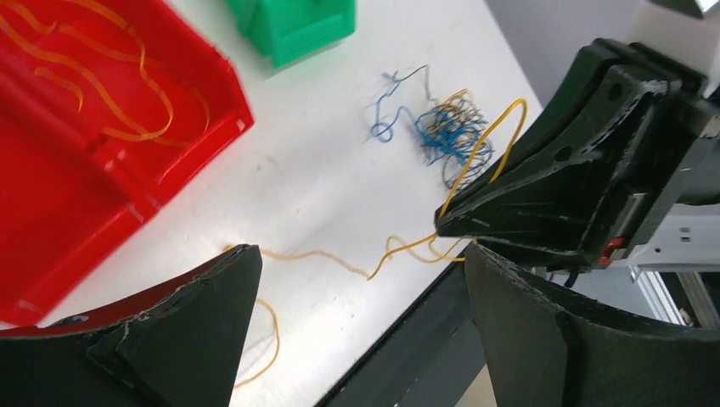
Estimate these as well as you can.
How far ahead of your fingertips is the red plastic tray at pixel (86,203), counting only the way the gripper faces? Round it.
12 cm

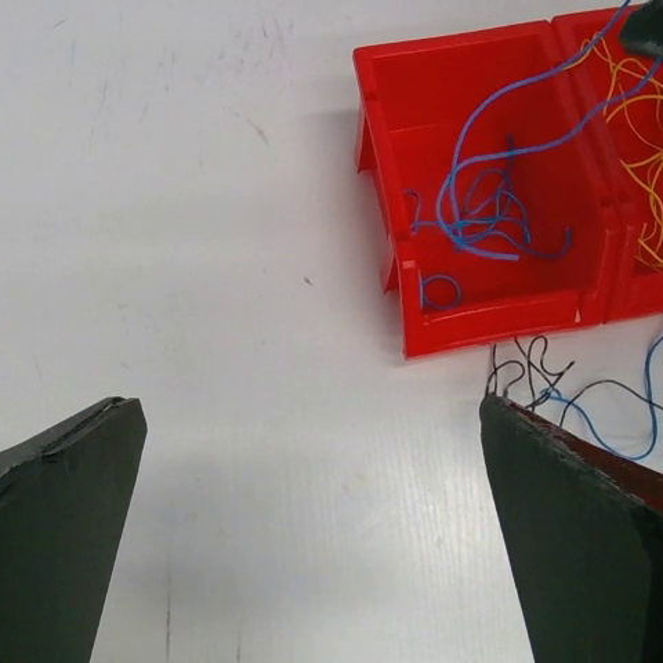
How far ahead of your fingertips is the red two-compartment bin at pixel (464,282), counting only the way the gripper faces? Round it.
20 cm

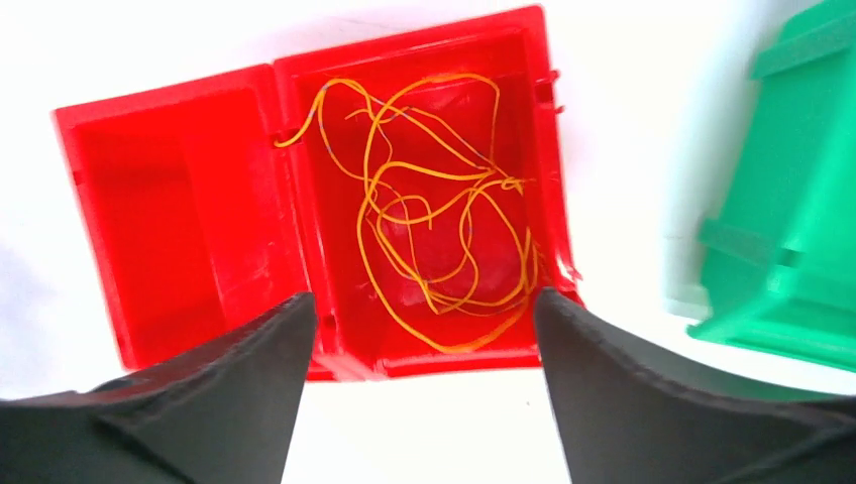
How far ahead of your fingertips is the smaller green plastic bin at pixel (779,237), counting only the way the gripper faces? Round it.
3 cm

